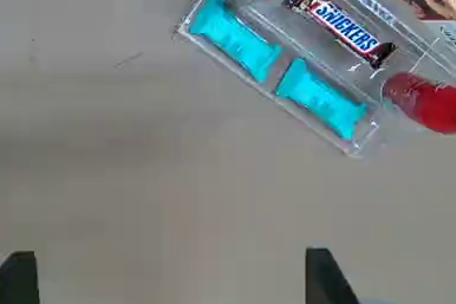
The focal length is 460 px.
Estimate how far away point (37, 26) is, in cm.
62.7
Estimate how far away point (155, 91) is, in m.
0.646
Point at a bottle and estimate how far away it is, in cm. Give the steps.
Location: (444, 108)
Edges: (439, 131), (452, 87)
Size in pixels = √((452 - 439)² + (131 - 87)²) = 46 px
Real size ≈ 4.6 cm
Depth = focal length × real size / size in pixels = 460 × 4.6 / 46 = 46.0 cm
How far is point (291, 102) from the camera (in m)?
0.651
